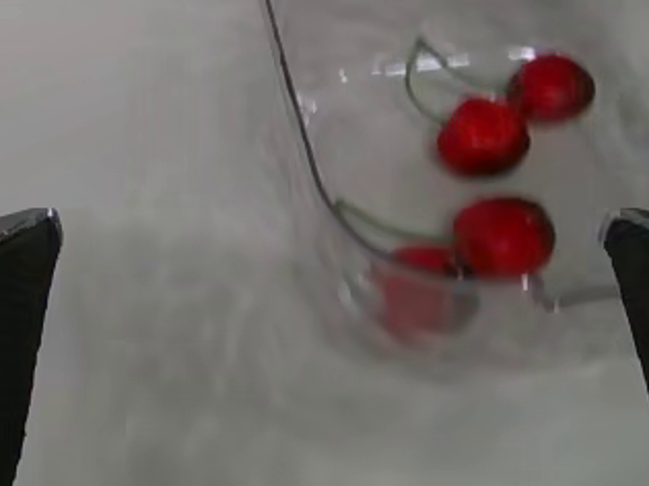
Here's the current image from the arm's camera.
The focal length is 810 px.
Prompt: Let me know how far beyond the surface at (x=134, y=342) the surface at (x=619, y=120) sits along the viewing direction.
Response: 6.3 cm.

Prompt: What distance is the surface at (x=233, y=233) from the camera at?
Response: 28.0 cm.

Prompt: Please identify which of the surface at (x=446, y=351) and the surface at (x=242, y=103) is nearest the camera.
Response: The surface at (x=446, y=351).

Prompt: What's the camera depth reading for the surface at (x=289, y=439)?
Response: 24.5 cm.

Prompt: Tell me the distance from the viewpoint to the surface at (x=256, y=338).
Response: 26.0 cm.

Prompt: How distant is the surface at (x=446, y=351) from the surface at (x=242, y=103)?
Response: 12.4 cm.

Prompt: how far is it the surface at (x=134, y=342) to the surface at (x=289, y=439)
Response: 5.7 cm.

